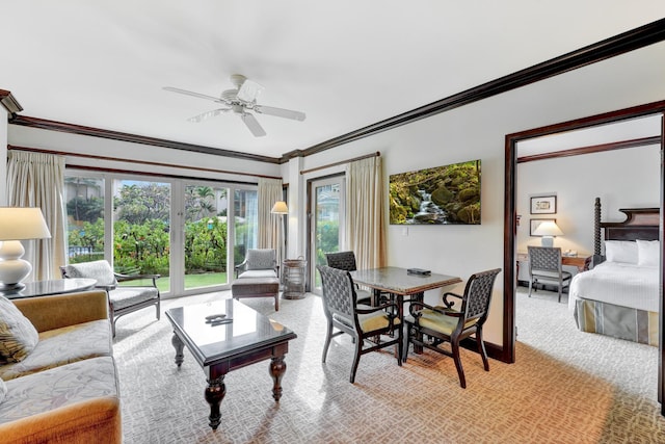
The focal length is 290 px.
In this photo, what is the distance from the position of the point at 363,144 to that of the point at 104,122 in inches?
142

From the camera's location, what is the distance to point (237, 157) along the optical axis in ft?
18.4

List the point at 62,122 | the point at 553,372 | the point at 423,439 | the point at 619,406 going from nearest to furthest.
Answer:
the point at 423,439 < the point at 619,406 < the point at 553,372 < the point at 62,122

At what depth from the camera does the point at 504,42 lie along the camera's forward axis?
85.4 inches

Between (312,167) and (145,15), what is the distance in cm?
359

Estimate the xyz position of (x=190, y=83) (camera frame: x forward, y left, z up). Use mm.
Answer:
(2811, 1377, 1341)

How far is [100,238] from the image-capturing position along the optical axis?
4410 mm

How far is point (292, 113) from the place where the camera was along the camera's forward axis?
265 centimetres

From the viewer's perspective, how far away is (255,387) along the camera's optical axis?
92.4 inches

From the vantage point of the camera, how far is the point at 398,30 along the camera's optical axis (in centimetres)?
206

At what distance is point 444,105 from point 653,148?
411 cm

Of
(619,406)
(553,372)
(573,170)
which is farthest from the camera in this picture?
(573,170)

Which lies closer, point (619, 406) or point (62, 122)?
point (619, 406)

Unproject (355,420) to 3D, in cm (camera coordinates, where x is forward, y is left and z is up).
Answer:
(196, -16, -134)

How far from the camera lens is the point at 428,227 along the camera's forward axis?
11.4ft

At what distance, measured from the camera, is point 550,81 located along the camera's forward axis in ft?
8.20

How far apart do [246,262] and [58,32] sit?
380 cm

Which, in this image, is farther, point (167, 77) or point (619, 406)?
point (167, 77)

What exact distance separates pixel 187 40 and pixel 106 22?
0.50 m

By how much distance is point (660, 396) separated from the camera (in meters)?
2.09

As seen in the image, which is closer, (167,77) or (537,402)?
(537,402)

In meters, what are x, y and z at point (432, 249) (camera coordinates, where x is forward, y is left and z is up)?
(3.44, -1.19, -0.32)

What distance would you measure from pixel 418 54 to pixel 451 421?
8.96 feet
